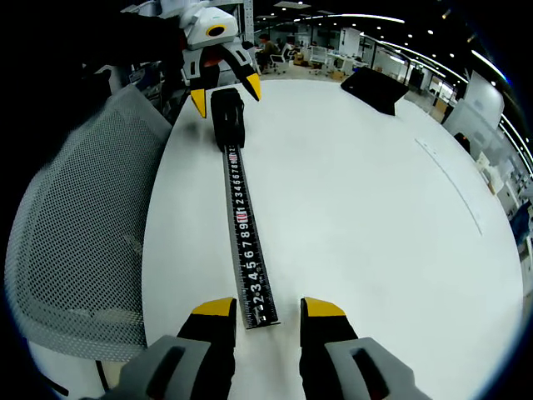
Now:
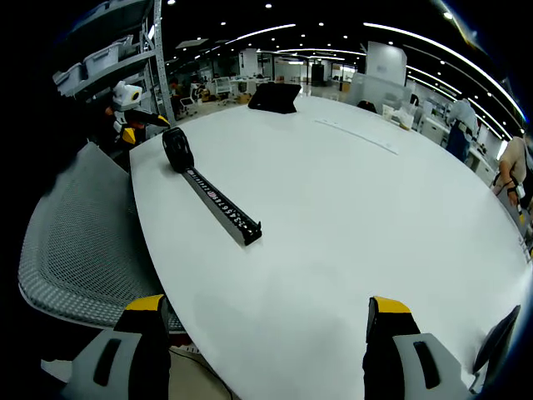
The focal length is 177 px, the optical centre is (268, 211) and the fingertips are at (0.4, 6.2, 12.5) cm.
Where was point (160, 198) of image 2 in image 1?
[184, 185]
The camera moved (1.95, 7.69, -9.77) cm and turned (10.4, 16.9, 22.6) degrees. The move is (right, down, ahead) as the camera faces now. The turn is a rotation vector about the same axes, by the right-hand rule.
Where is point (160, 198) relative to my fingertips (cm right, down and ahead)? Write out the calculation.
Match in image 1: (184, 185)
Lens distortion: large, but it has little effect on this depth
Corrected for the turn = (184, 185) rotated by (-10.4, -16.9, -22.6) degrees = (109, 269)
Parallax in y = 269 − 198 = 71 px
Pixels from centre = 269 − 211 = 58 px
Depth = (focal length × move down − pixels from centre × move ahead) / parallax = (177 × 7.69 − 58 × (-9.77)) / 71 = (1361.13 − (-566.66)) / 71 = 1927.79 / 71 = 27.2 cm
Right of the camera ≈ -19.1 cm
Down from the camera ≈ -2.2 cm
From the fingertips = (right, down, depth) − fingertips = (-19.1, -2.2, 27.2) − (0.4, 6.2, 12.5) = (-19.5, -8.4, 14.7) cm
Between the fingers? no
